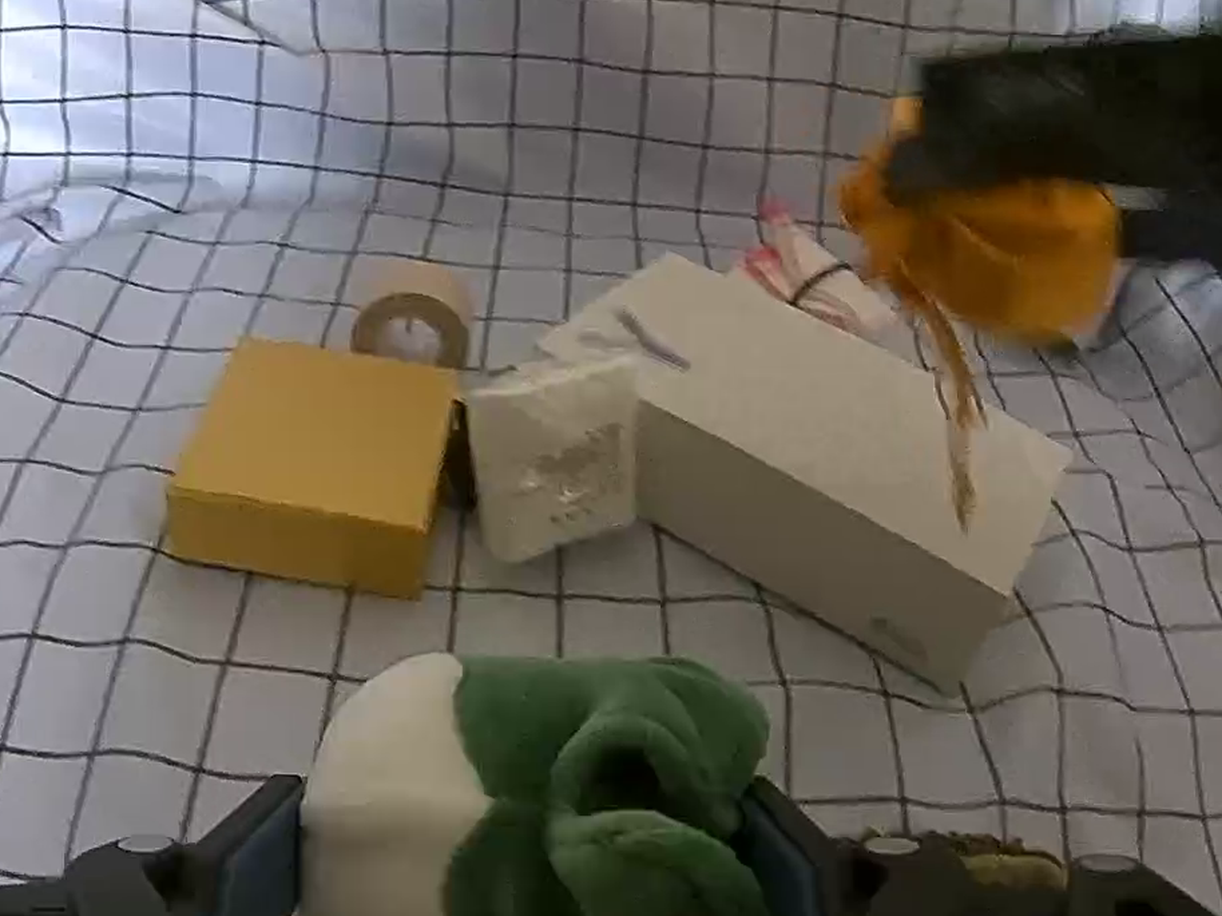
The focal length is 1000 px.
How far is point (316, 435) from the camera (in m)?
0.32
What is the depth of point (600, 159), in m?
0.50
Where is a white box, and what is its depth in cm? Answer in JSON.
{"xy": [794, 449], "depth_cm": 30.7}
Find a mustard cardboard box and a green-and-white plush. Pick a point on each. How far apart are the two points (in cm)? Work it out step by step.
Mustard cardboard box: at (312, 462), depth ≈ 31.2 cm
Green-and-white plush: at (512, 829), depth ≈ 11.9 cm
Gap in the image plane ≈ 9.3 cm
Depth gap = 31.2 − 11.9 = 19.3 cm
Total distance = √(gap in the image plane² + depth gap²) = √(9.3² + 19.3²) = 21.4 cm
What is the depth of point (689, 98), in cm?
46.5
